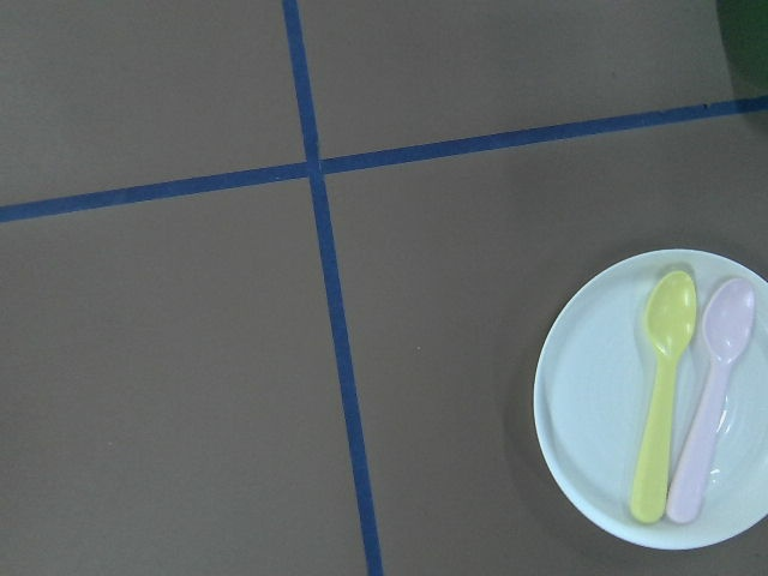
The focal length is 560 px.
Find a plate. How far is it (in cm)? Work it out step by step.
Pixel: (595, 369)
Edge pixels: (651, 252), (651, 546)
Size in pixels = 546 - 252 = 294 px
True size ~ 19.0 cm
Distance = focal length * true size / size in pixels = 560 * 19.0 / 294 = 36.2 cm
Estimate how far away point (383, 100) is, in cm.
36.2
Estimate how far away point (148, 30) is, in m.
0.355
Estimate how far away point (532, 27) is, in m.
0.368
